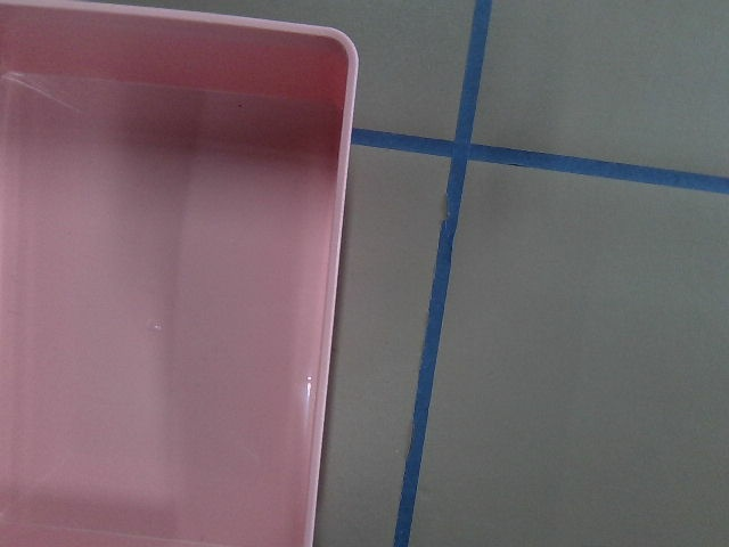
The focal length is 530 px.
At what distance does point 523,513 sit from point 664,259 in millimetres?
195

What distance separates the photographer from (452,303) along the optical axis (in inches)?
13.64

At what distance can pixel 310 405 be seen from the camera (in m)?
0.352

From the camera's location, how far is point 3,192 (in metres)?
0.341

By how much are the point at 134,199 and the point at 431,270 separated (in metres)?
0.197

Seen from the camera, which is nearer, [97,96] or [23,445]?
[97,96]

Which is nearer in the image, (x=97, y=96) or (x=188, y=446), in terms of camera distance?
(x=97, y=96)

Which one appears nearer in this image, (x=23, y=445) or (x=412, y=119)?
(x=412, y=119)

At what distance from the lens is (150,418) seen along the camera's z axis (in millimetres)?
356

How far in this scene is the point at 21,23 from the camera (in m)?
0.257

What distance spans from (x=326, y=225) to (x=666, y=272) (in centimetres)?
22.4

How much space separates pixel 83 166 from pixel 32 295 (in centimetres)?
9.3

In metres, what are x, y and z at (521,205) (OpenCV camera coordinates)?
(0.100, -0.043, 0.339)

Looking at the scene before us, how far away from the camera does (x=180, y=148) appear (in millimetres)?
336

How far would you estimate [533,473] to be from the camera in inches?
14.08

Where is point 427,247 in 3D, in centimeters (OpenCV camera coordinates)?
(4.0, -1.6, 34.3)

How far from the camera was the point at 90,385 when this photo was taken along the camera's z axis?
35.4 cm

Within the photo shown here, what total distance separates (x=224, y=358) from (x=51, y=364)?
0.384 ft

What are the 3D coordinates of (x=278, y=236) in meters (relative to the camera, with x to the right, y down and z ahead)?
(-0.057, -0.023, 0.341)

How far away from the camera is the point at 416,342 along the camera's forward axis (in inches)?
13.75

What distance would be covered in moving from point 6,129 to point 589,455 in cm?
43.9
